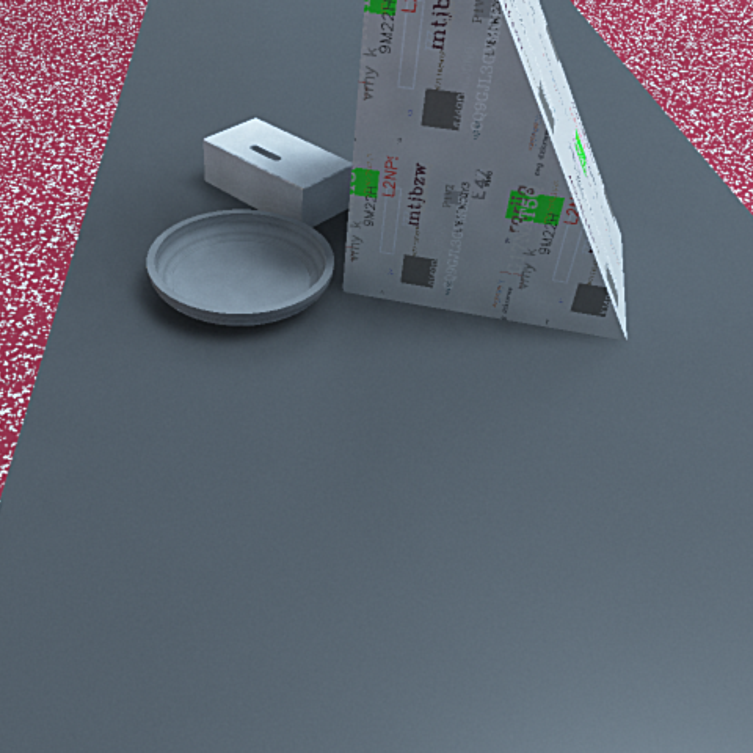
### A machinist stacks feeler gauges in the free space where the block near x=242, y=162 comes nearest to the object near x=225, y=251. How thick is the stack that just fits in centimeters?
0.9 cm

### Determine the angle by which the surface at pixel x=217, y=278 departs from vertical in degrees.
90°

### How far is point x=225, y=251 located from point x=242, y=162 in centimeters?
4.7 cm

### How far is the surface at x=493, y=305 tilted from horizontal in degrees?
90°

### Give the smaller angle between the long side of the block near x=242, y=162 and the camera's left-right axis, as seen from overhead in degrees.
40°

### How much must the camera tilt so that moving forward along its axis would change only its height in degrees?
49°

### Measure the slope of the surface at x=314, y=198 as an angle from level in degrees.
90°

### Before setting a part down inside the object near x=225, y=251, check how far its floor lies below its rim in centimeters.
1.0 cm

